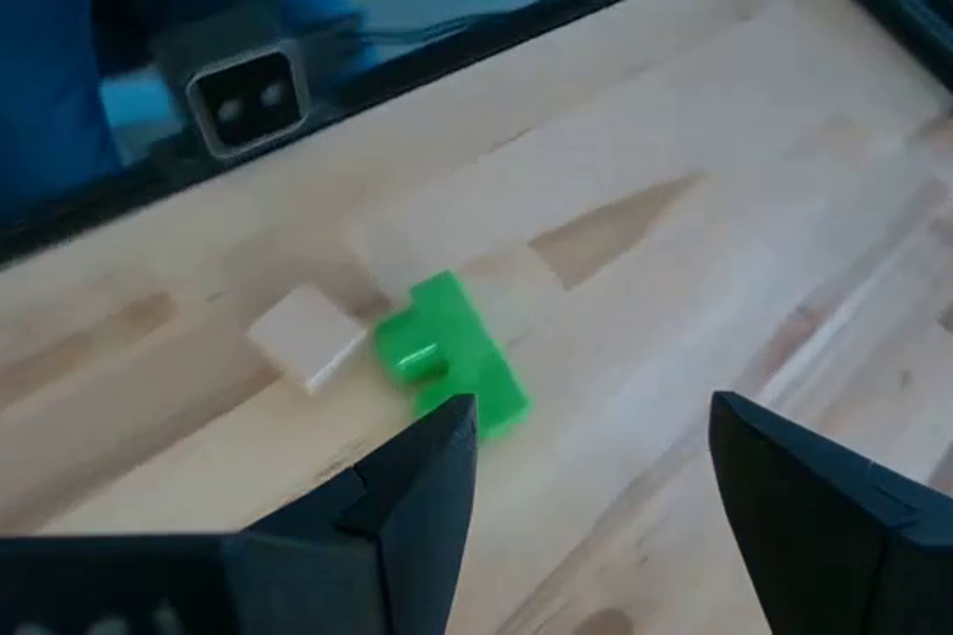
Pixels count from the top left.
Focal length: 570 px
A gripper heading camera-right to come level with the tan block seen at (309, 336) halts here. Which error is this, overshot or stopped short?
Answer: Overshot.
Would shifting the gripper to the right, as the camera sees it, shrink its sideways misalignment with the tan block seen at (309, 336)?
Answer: No.
